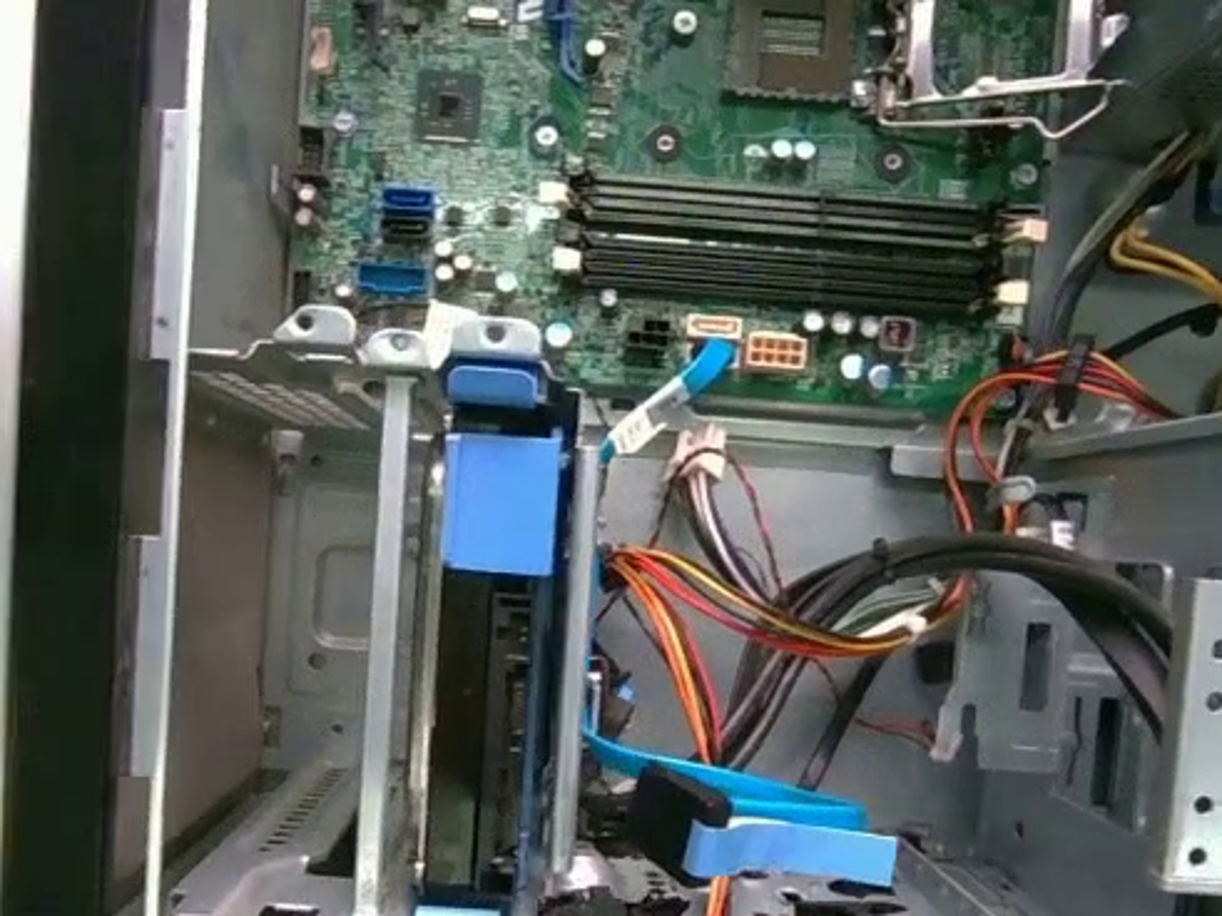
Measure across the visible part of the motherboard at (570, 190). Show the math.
True span ≈ 24.5 cm
Edges: (289, 186), (1041, 198)
Span in pixels = √((1041 − 289)² + (198 − 186)²) = 752 px
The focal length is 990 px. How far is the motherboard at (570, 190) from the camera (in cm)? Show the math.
Depth = focal length × true span ÷ span in pixels = 990 × 24.5 ÷ 752 = 32.3 cm
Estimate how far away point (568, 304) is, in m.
0.323
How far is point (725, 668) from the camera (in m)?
0.336
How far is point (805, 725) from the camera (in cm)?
34.3
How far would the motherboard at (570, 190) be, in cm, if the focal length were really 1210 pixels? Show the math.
Depth = focal length × true span ÷ span in pixels = 1210 × 24.5 ÷ 752 = 39.4 cm
